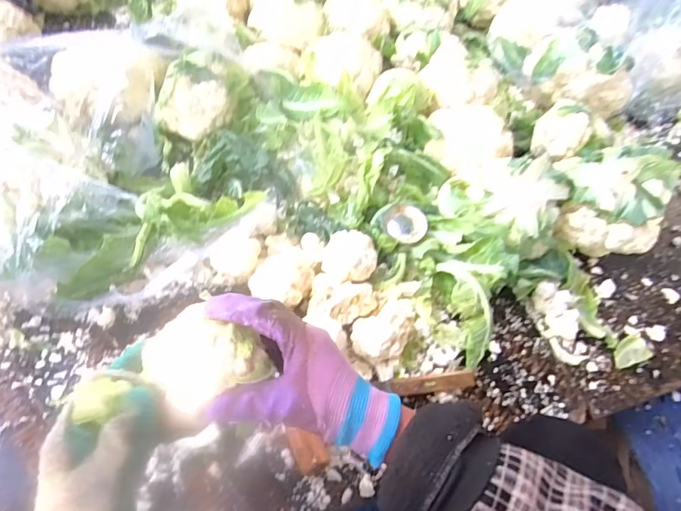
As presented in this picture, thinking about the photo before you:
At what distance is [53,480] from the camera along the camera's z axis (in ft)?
0.958

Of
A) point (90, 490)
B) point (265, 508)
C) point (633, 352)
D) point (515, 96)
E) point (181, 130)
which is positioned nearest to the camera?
point (90, 490)

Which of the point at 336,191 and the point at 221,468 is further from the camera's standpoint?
the point at 336,191

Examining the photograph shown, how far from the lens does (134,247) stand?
606 millimetres

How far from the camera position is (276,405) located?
13.18 inches

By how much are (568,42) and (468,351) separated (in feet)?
2.375

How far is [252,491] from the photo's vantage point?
483 mm

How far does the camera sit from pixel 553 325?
2.095 ft

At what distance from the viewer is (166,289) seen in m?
0.628

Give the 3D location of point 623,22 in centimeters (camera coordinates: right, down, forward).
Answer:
(68.0, -55.8, 107.9)

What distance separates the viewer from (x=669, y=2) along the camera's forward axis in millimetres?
1005

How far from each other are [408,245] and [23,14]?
2.940 feet

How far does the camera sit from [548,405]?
22.21 inches

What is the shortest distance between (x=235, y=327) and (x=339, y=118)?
502mm

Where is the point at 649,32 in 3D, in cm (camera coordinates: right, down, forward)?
(67.6, -48.7, 98.1)

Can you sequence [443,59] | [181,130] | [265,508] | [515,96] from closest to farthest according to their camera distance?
[265,508] → [181,130] → [443,59] → [515,96]

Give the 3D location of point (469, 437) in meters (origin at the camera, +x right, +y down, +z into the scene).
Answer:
(0.098, 0.138, 0.343)

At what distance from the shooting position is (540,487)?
329mm

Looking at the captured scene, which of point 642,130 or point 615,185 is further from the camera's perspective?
point 642,130

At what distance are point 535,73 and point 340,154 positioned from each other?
1.793 ft

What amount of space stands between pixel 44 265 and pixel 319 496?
426 millimetres

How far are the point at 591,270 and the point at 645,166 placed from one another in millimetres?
178
